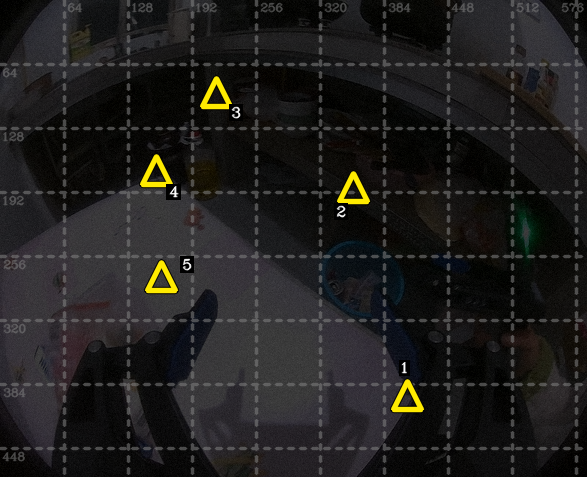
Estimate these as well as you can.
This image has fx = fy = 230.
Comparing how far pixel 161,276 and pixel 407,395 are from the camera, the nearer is pixel 407,395.
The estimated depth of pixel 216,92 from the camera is 31.4 inches.
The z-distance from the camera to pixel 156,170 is 40.6 inches.
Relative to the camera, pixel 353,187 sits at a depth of 25.1 inches.
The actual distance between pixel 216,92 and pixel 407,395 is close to 43.9 inches.
